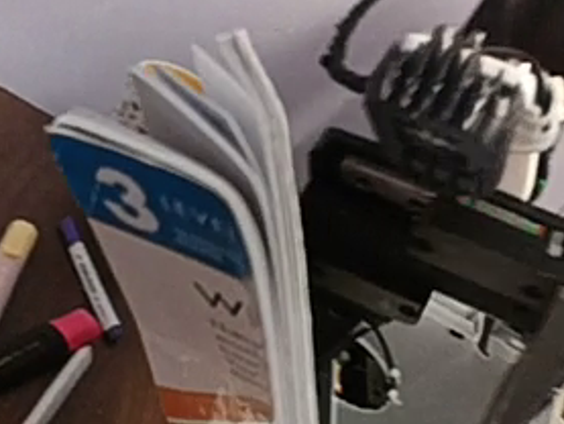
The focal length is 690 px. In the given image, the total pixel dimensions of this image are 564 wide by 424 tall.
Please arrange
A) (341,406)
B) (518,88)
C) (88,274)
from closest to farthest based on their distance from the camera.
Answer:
(518,88) → (88,274) → (341,406)

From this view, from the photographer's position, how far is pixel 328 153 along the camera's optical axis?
0.795 feet

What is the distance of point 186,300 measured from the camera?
119 millimetres

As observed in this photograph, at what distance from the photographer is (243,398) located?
138 mm

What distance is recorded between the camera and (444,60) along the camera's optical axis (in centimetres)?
15.9

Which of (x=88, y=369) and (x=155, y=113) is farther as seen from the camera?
(x=88, y=369)

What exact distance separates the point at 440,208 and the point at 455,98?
0.211ft

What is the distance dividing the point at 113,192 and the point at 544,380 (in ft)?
0.481

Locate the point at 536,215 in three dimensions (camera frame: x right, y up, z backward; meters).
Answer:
(0.084, 0.000, -0.215)

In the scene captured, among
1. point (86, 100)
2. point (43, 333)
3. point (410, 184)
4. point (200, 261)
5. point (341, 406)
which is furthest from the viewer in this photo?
point (86, 100)

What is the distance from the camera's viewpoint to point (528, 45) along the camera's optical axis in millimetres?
241

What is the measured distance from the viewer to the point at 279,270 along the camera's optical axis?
9.0 centimetres

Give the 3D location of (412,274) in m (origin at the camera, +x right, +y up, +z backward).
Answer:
(0.049, -0.023, -0.253)

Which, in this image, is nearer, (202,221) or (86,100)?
(202,221)

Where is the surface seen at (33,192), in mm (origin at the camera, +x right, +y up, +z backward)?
(-215, 19, -570)

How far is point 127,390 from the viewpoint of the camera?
46.3 centimetres

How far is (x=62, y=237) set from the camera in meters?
0.547

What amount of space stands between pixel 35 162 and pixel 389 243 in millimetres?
442

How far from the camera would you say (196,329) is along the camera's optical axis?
0.125 meters

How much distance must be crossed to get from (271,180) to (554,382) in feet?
0.463

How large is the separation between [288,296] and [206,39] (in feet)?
2.108

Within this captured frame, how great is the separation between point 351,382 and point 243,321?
1.658ft
